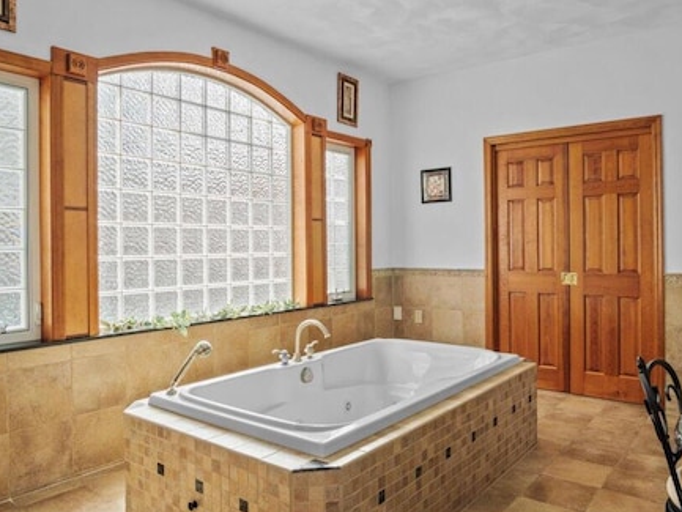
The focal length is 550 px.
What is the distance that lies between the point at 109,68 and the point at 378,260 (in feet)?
9.03

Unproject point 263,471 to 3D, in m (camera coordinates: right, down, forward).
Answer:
(-0.26, 0.73, 1.88)

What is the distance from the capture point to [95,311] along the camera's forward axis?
293cm

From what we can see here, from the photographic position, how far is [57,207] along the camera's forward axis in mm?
2781

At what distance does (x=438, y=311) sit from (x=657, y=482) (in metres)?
2.40

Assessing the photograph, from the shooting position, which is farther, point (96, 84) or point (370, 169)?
point (370, 169)

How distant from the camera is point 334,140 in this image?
451cm

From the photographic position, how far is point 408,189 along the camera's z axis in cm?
507

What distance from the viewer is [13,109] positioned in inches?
108

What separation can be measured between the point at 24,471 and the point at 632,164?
418 centimetres

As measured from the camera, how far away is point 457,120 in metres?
4.74

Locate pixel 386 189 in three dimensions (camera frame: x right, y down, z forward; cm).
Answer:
(43, -62, 509)

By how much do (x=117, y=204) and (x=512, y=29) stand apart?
9.40 ft

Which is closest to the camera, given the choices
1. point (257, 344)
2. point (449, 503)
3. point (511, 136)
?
point (449, 503)

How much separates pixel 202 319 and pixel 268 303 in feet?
2.07

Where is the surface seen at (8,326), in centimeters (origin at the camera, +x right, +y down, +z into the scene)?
(-160, 34, 271)

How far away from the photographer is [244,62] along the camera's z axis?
12.3ft

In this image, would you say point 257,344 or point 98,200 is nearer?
point 98,200

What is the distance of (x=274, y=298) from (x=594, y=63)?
2.99 metres

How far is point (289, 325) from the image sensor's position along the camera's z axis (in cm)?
395

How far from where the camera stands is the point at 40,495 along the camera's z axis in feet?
8.79

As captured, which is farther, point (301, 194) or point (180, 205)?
point (301, 194)

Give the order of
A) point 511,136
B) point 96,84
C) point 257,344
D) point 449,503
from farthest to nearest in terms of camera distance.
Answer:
1. point 511,136
2. point 257,344
3. point 96,84
4. point 449,503
